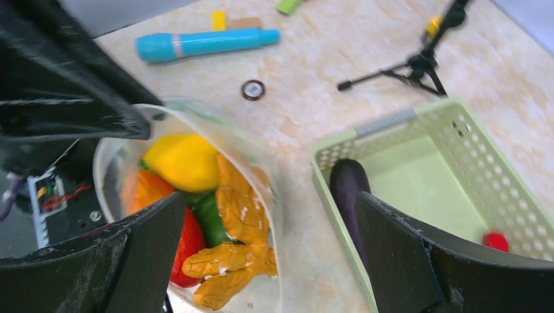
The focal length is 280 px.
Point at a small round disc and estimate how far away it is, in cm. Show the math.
Position in the image: (252, 89)
Edge pixels: (240, 90), (264, 90)
Size in pixels = 264 - 240 = 24 px
Real size ≈ 3.9 cm
Depth = focal length * real size / size in pixels = 280 * 3.9 / 24 = 45.5 cm
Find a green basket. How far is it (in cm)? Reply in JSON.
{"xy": [385, 120], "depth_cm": 33.9}
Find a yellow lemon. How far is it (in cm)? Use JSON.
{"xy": [183, 160], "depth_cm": 23.4}
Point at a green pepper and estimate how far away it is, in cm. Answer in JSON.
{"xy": [209, 218], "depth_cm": 25.2}
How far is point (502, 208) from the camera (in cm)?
33.8
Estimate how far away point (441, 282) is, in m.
0.072
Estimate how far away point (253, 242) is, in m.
0.232
